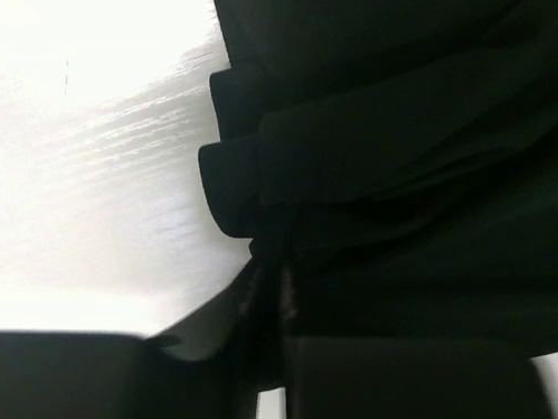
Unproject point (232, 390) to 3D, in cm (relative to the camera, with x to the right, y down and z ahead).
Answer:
(-0.6, 2.5, 6.1)

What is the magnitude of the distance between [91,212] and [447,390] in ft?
0.435

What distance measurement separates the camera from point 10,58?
11.9cm

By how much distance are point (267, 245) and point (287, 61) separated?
56 mm

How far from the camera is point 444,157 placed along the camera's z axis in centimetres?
12.3

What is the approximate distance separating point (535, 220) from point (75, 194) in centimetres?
14.6

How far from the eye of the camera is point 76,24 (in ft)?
0.379

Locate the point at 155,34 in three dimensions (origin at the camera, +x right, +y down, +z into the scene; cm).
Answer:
(-3.3, -4.7, 11.7)

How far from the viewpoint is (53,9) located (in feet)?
0.373

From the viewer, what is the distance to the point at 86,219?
14.3 cm

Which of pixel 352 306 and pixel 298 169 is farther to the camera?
pixel 352 306

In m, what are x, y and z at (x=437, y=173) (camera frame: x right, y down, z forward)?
(0.047, -0.011, 0.128)

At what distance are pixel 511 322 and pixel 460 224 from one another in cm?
5.2

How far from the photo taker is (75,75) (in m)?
0.122

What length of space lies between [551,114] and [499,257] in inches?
1.95

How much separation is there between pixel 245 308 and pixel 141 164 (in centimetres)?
6.3

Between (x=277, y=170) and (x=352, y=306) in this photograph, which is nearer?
(x=277, y=170)

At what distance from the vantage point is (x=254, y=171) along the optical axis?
5.05 inches

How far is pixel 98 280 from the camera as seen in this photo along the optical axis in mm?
155

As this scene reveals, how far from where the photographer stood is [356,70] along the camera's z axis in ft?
0.391
